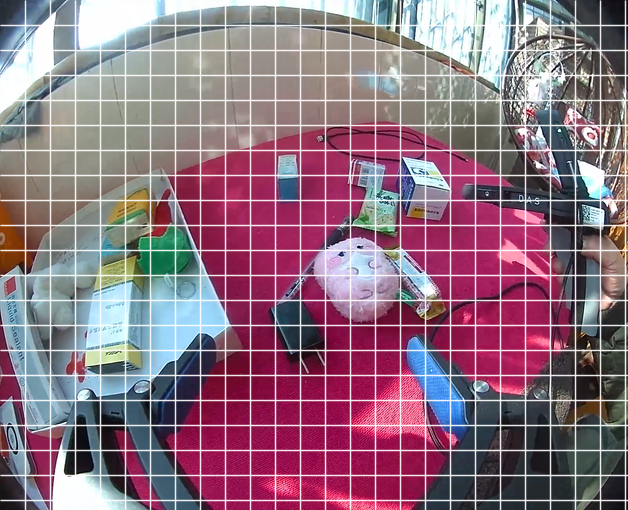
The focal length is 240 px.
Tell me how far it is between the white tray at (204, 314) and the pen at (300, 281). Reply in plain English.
Roughly 90 mm.
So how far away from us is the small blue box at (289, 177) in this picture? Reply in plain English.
Roughly 273 mm.
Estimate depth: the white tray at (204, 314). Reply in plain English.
193 mm, roughly.
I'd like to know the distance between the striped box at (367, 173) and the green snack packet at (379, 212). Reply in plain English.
roughly 69 mm
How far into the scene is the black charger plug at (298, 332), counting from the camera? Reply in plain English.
Its depth is about 169 mm.
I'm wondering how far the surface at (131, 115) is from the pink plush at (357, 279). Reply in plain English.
407 mm
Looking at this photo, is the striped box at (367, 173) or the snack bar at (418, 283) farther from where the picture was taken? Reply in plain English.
It's the striped box.
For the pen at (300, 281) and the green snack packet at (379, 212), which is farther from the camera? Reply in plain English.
The green snack packet, by depth.
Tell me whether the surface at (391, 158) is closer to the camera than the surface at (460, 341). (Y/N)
N.
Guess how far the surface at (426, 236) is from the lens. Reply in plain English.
About 265 mm.
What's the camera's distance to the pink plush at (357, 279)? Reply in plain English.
It's about 175 mm away.
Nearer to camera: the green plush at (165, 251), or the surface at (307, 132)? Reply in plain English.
The green plush at (165, 251), I think.
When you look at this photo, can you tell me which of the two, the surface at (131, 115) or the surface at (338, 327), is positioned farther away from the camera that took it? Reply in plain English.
My answer is the surface at (131, 115).
